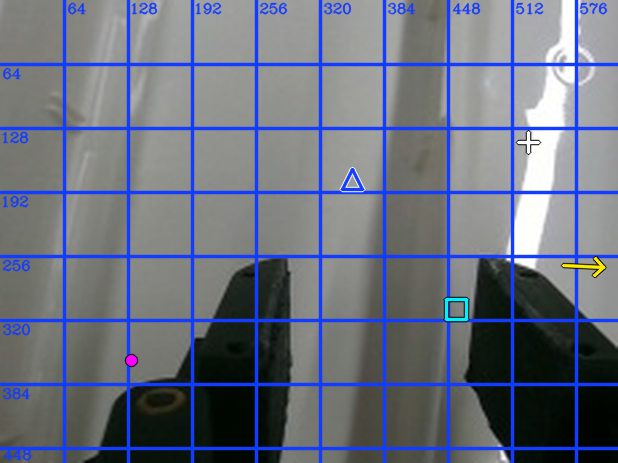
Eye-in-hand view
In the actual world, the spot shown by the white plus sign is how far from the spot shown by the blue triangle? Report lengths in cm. 5.9 centimetres
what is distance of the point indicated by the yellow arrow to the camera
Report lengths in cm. 18.2 centimetres
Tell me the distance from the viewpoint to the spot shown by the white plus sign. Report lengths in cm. 19.0 centimetres
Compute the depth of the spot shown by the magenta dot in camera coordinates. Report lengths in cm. 18.2 centimetres
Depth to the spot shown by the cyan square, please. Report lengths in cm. 18.4 centimetres
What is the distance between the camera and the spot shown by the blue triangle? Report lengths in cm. 19.4 centimetres
